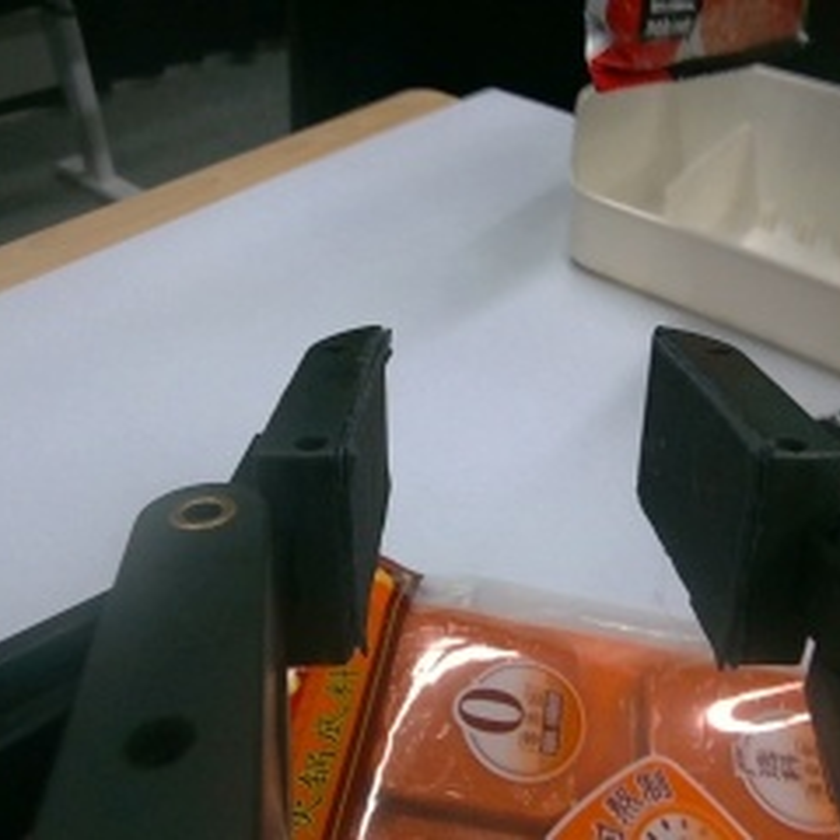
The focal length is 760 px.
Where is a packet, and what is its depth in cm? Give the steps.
Pixel: (656, 40)
Edges: (589, 45), (803, 45)
Span in pixels = 803 − 589 = 214 px
Actual span ≈ 10.0 cm
Distance = focal length × actual span ÷ span in pixels = 760 × 10.0 ÷ 214 = 35.5 cm
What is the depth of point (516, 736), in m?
0.214
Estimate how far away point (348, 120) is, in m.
0.625
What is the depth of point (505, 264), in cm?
44.0
